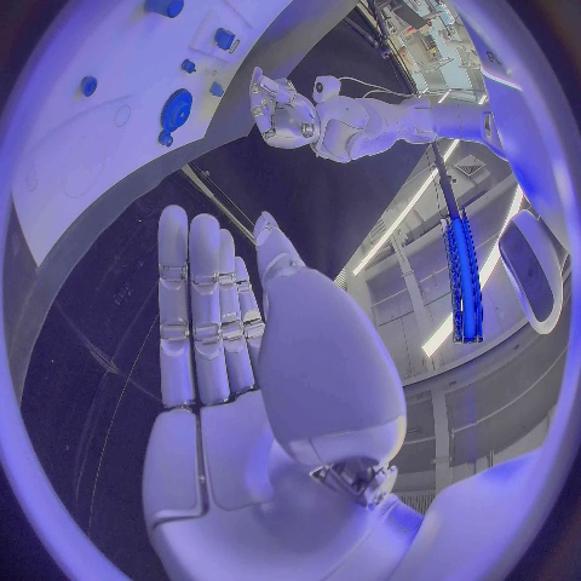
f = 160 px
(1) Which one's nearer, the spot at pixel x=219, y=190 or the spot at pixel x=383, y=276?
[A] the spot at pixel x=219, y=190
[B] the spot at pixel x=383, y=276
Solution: A
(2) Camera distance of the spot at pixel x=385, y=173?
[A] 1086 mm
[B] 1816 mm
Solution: A
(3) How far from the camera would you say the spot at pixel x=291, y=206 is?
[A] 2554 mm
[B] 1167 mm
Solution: B
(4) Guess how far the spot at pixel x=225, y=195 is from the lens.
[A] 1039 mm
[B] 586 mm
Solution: A
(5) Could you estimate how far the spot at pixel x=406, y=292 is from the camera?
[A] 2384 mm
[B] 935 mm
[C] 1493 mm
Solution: A
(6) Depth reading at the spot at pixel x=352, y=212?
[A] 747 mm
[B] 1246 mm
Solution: B
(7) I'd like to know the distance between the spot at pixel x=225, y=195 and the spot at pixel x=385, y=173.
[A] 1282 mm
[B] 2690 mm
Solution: A
